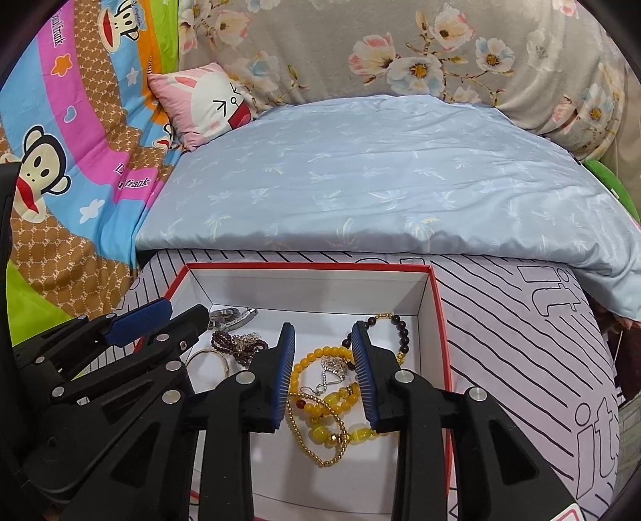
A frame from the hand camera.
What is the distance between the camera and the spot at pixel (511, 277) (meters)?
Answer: 0.228
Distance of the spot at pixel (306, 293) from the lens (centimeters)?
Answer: 22.3
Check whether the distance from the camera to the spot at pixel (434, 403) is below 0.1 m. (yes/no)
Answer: yes
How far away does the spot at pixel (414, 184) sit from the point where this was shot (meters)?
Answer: 0.324
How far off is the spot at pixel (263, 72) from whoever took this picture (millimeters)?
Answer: 733
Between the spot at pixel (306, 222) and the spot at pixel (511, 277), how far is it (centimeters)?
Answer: 25.5
